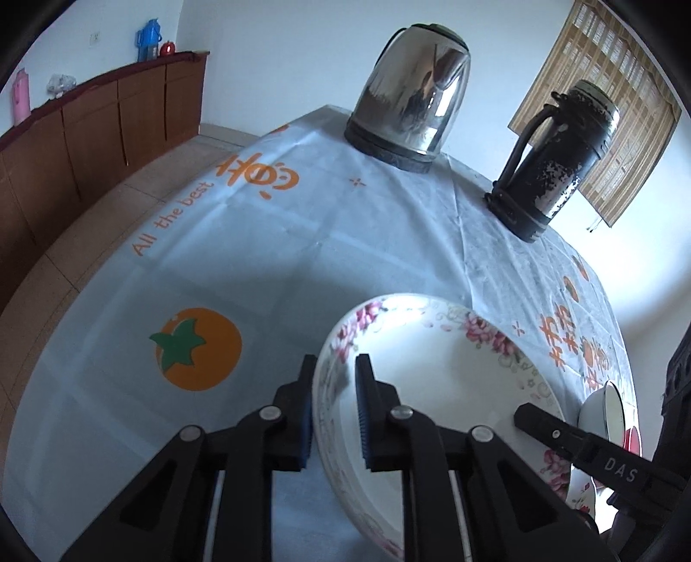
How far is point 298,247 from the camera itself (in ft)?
0.676

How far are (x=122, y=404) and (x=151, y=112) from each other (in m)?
2.012

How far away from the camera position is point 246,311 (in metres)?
0.162

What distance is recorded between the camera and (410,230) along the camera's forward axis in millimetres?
266

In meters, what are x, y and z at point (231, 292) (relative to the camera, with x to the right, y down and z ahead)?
(-0.071, -0.003, 0.167)

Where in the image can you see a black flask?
(557, 160)

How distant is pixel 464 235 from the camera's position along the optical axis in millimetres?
302

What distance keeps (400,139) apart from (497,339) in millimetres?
311

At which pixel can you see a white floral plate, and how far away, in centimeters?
(436,381), 16.1 centimeters

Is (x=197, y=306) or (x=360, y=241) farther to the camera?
(x=360, y=241)

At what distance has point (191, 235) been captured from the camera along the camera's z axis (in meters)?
0.181

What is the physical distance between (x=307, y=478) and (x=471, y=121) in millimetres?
1777

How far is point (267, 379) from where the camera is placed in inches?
5.60

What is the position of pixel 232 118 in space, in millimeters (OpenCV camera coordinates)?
(-822, -1385, 1610)

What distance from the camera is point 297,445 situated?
66mm

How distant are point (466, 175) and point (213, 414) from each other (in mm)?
564

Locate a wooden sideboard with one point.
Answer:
(87, 129)

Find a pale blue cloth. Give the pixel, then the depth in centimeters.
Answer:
(280,241), 20.4 centimeters

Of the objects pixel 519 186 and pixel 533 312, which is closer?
pixel 533 312

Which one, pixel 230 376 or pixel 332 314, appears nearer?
pixel 230 376

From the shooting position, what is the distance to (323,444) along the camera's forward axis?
81mm

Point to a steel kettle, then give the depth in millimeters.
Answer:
(410, 90), 277 millimeters
